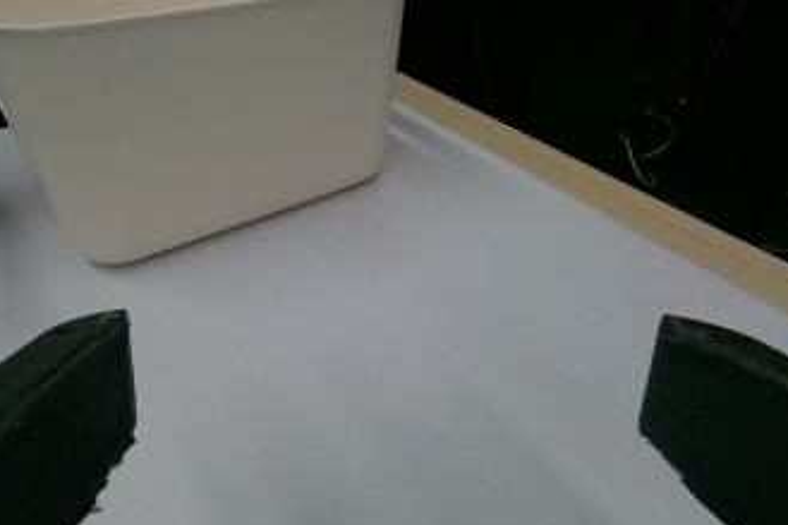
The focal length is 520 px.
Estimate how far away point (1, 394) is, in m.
0.063
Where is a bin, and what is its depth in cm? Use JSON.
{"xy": [214, 123], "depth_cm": 30.3}
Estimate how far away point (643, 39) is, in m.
1.265
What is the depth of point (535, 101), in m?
1.372
